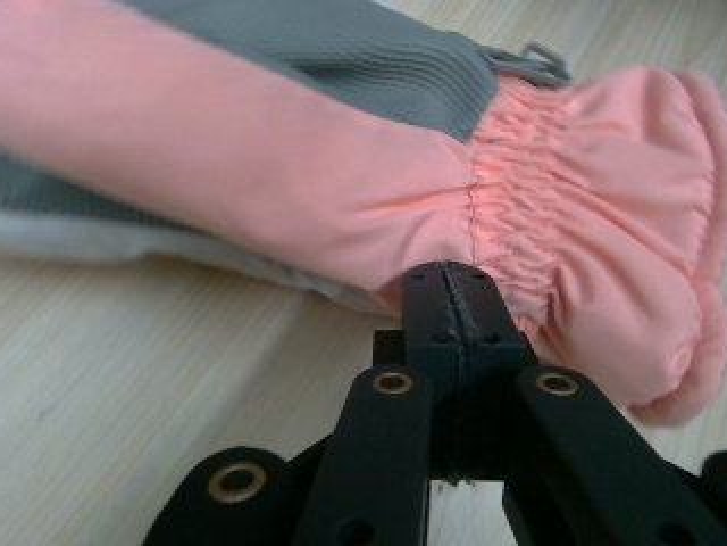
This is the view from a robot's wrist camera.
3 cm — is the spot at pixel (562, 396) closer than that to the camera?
No

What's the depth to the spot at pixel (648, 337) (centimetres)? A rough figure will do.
10 cm

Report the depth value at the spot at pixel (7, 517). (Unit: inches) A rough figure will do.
4 in

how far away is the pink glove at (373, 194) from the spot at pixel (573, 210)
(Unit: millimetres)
55 mm

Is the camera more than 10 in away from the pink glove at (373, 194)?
No

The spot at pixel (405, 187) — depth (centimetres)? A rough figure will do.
12 cm

